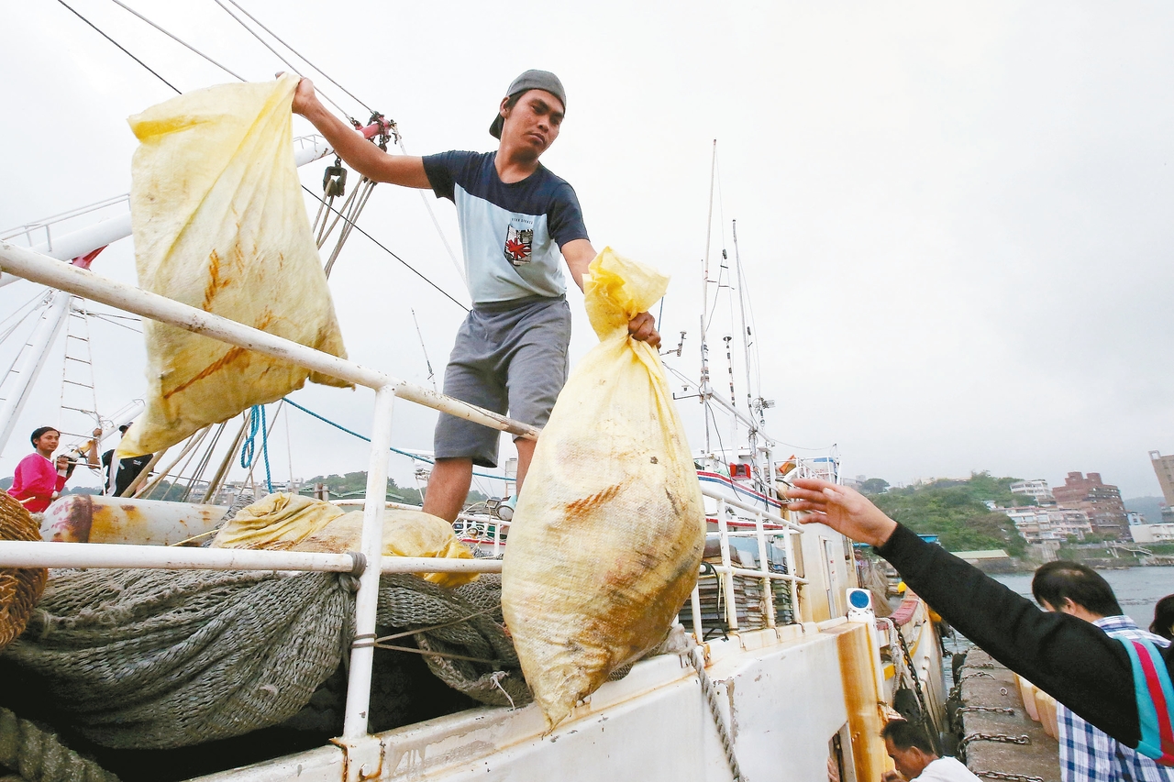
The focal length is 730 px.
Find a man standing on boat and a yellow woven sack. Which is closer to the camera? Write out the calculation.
Man standing on boat: at (494, 271), depth: about 215.8 cm
Yellow woven sack: at (603, 509), depth: about 128.5 cm
Compare the depths: 128.5 < 215.8
Closer to the camera: yellow woven sack
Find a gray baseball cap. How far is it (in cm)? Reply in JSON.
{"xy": [529, 84], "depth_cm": 207.6}
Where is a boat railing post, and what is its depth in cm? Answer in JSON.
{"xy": [368, 600], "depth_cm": 122.6}
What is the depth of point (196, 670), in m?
1.097
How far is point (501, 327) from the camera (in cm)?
217.3
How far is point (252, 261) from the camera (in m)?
1.393
